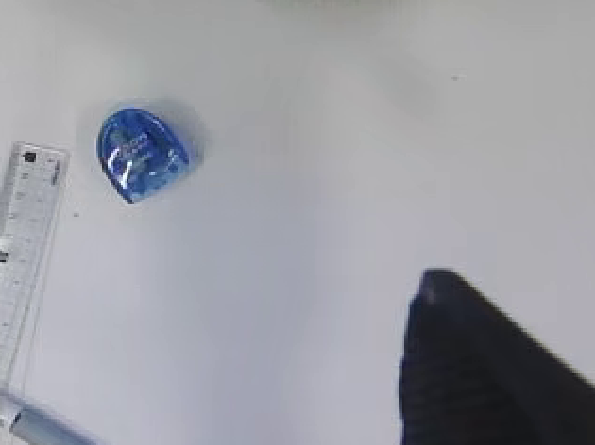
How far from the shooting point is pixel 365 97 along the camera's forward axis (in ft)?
1.412

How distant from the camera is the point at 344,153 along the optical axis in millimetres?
430

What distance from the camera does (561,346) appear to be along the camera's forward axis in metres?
0.418

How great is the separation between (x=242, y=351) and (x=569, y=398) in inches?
13.56

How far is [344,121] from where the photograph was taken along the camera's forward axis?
16.96 inches

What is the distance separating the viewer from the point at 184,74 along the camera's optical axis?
439mm

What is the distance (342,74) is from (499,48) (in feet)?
0.232

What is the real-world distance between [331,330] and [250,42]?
13.9cm

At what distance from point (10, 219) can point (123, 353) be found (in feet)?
0.280

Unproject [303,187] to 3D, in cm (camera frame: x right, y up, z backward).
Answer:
(0.3, 1.6, -43.1)

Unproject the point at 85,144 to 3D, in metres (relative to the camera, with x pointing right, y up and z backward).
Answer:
(-0.102, 0.037, -0.442)

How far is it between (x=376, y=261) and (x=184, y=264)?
0.289ft

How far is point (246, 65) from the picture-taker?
1.431 ft

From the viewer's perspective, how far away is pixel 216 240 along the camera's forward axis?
433 mm

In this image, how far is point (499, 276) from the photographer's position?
0.421m

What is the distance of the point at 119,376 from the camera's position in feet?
1.426

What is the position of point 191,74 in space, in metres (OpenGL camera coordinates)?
(-0.050, 0.071, -0.438)

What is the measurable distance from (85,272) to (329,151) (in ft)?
0.422

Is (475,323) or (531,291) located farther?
(531,291)

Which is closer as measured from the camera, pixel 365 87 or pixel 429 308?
pixel 429 308
